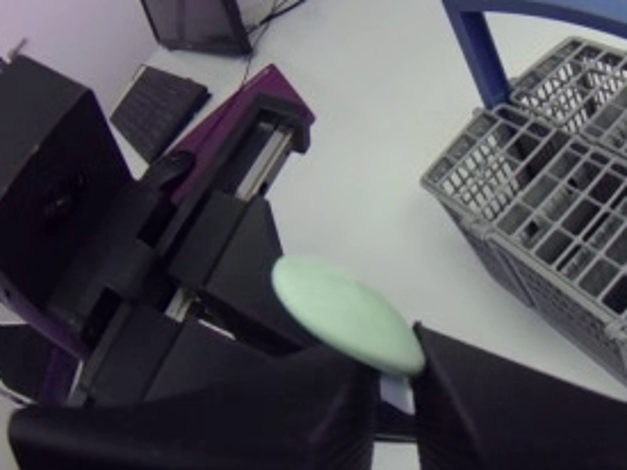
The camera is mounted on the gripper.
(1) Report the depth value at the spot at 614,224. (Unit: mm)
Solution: 216 millimetres
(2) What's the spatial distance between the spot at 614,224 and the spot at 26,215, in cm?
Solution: 23.5 centimetres
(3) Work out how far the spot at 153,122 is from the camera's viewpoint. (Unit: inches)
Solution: 37.6 inches
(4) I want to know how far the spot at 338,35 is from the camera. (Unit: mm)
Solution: 764 millimetres
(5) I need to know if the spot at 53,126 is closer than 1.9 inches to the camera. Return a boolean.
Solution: false
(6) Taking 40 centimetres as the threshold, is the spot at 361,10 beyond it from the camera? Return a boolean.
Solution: true
